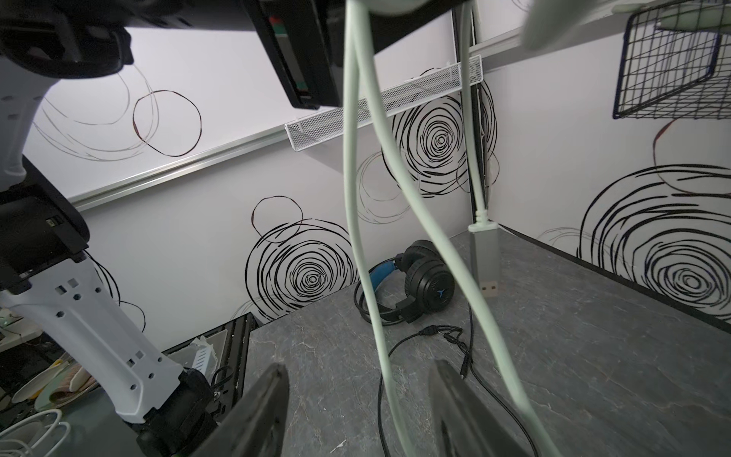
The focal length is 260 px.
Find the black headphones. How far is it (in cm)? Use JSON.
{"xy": [430, 280], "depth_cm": 47.4}
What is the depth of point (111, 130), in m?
0.490
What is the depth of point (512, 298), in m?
0.493
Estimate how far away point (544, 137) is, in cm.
55.8
